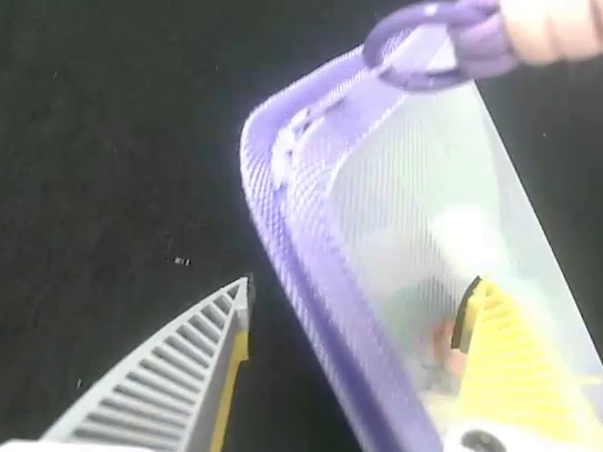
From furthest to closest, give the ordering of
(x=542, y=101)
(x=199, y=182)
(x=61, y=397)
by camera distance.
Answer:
(x=542, y=101) → (x=199, y=182) → (x=61, y=397)

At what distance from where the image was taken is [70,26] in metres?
0.27

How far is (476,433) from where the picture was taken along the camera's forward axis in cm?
7.7

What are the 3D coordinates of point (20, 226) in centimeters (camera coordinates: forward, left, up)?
(21.7, 11.9, 0.0)

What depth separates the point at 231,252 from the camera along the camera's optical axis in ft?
0.78

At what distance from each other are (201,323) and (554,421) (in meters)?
0.07

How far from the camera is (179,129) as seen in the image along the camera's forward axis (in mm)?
260

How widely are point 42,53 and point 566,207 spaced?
12.07 inches

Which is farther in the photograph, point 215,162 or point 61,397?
point 215,162

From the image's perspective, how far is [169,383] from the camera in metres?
0.10

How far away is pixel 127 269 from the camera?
8.74 inches

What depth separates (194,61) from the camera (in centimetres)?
28.1

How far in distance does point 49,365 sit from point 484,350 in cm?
16.6

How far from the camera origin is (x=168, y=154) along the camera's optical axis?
252mm

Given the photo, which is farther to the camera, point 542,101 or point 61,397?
point 542,101

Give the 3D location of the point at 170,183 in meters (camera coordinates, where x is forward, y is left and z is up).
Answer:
(0.245, 0.064, 0.021)

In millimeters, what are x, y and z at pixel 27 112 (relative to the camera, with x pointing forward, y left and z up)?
(241, 131, 54)

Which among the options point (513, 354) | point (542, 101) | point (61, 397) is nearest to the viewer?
point (513, 354)

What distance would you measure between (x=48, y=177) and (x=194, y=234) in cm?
7.0

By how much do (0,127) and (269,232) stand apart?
0.17 metres

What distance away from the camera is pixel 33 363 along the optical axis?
196 mm

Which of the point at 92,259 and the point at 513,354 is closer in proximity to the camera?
the point at 513,354
